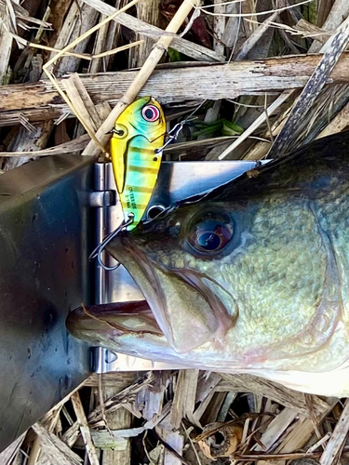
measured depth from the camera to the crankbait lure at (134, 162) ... 36.2 centimetres.
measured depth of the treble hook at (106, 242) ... 34.2 centimetres.
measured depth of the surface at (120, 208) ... 37.6 centimetres.
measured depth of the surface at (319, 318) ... 30.7 centimetres.
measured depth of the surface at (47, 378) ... 33.9 centimetres.
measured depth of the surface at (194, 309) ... 30.1 centimetres.
